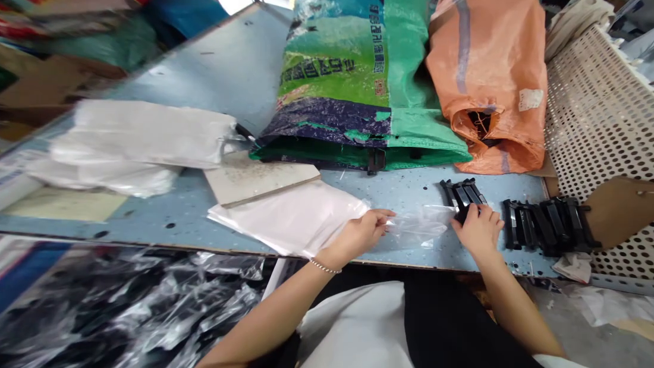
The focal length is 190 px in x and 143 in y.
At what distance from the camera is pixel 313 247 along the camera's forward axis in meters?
0.420

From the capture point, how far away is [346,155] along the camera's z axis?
1.682ft

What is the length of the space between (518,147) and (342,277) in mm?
789

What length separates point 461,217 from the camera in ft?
1.217

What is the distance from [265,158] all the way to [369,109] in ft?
0.871

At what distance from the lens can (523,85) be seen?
393 mm

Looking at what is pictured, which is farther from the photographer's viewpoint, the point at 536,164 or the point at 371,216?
the point at 536,164

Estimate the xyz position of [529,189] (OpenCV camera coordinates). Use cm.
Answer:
(58.9, 2.3, 38.6)

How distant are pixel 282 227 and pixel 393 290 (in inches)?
11.63

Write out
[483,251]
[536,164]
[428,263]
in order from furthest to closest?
[536,164], [428,263], [483,251]

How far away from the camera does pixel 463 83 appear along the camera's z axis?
0.438 m

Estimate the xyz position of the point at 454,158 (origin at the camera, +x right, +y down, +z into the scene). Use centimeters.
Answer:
(35.7, -10.2, 46.3)

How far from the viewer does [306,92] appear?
0.507 m

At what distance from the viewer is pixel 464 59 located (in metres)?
0.421

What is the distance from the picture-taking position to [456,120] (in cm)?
38.3

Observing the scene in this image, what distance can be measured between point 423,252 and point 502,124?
0.581 metres

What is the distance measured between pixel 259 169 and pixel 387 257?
0.384 meters

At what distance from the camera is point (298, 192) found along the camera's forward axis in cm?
47.5

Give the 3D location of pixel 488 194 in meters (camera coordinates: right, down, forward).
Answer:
(0.445, 0.039, 0.415)

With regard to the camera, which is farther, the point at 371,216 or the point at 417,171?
the point at 417,171

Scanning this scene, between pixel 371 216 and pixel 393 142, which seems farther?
pixel 393 142

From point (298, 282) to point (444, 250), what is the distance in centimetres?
29.5

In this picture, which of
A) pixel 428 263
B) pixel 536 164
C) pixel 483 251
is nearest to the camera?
pixel 483 251
